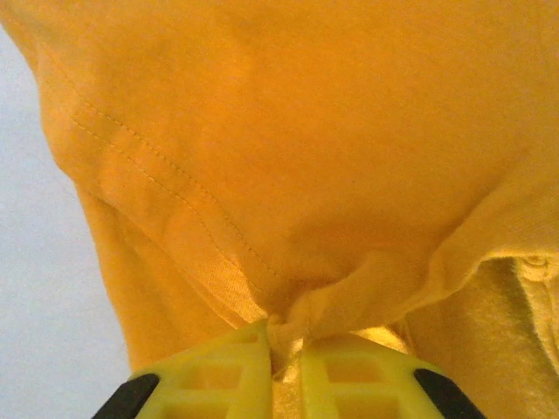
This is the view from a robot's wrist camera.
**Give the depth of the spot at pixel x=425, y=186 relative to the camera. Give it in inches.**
Estimated at 3.6 in.

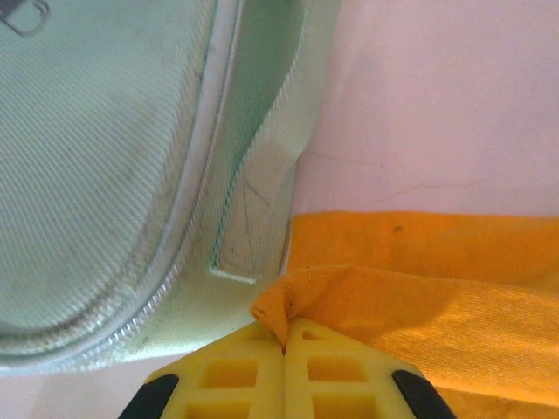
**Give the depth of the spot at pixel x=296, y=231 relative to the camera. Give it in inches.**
Estimated at 6.1 in.

